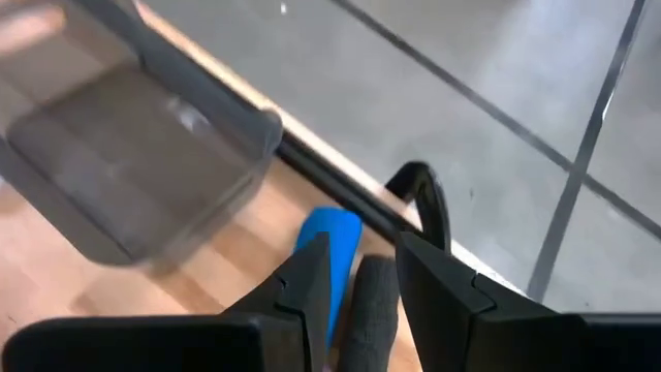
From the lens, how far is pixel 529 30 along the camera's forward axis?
1.991 m

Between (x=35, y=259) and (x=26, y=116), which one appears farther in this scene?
(x=26, y=116)

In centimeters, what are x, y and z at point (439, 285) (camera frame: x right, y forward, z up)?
(2.2, 7.2, -2.1)

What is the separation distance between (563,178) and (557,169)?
0.047m

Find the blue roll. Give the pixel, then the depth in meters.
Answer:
(344, 239), 0.255 meters

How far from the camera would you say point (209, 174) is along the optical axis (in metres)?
0.285

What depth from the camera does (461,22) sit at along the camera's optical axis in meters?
1.876

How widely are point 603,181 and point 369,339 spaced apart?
6.177ft

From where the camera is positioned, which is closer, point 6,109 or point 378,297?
point 378,297

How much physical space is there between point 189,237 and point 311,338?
22.3 centimetres

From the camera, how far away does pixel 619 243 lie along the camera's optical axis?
4.829 ft

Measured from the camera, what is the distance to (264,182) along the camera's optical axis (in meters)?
0.295

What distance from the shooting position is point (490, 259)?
4.298ft

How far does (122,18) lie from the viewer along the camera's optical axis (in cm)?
26.1

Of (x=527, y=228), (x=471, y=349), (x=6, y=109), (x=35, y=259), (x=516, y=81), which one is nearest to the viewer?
(x=471, y=349)

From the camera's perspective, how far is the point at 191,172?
282 millimetres

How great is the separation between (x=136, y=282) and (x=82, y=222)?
0.206 feet

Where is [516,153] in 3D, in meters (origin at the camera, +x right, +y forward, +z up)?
(0.841, 1.560, 0.161)
